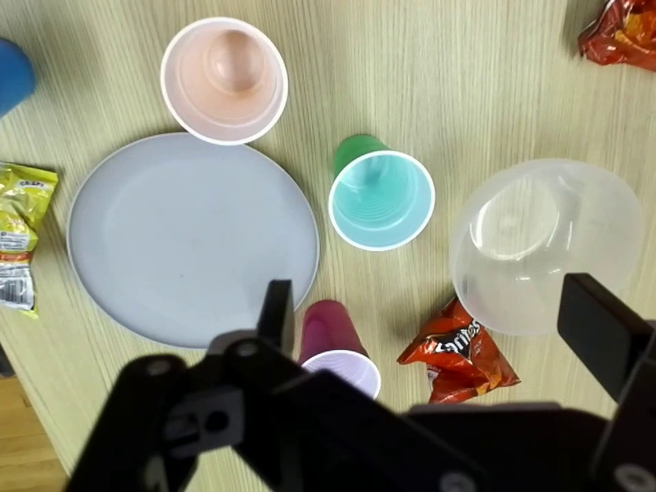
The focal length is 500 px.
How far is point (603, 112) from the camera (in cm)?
53.2
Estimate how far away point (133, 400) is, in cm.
9.8
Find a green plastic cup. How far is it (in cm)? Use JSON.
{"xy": [381, 195], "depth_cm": 51.6}
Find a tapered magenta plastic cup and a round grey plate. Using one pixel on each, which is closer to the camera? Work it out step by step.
Tapered magenta plastic cup: pixel (333, 350), depth ≈ 48.6 cm
Round grey plate: pixel (193, 224), depth ≈ 54.0 cm
Compare the depths: 48.6 < 54.0
Answer: tapered magenta plastic cup
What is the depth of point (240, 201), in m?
0.532
